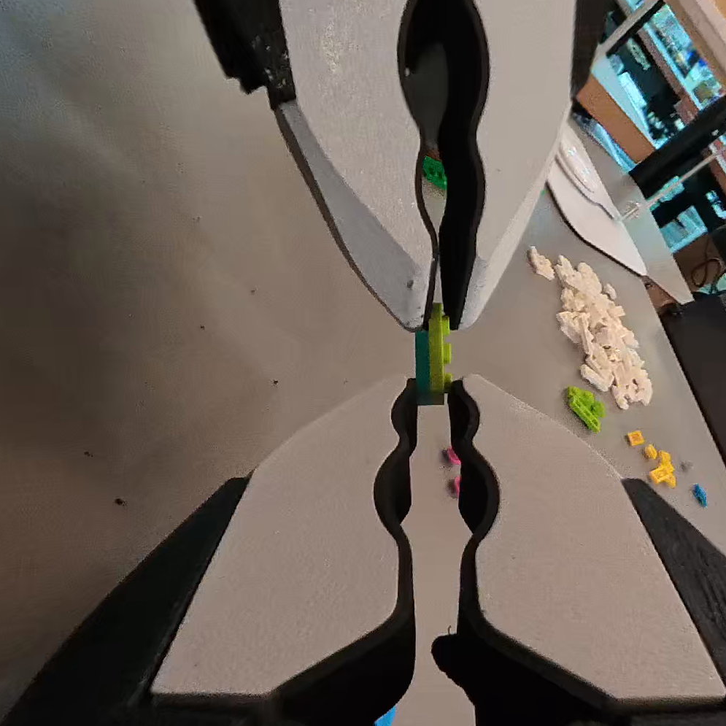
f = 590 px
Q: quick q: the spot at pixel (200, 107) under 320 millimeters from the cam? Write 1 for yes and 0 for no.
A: 1
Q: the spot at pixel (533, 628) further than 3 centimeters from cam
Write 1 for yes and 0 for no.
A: 1
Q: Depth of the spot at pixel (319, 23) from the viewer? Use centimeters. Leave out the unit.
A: 11.5
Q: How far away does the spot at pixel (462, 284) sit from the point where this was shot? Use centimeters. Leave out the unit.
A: 13.6
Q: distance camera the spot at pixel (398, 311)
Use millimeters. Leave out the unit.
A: 139
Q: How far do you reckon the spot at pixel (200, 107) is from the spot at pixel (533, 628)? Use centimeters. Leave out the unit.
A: 23.8
